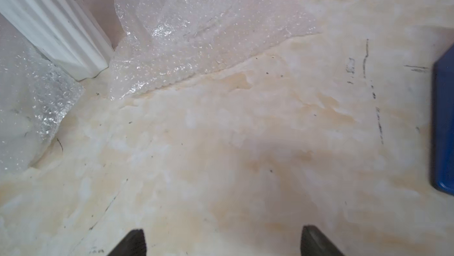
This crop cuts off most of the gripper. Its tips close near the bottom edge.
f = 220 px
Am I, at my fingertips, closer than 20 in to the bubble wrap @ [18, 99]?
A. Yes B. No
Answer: A
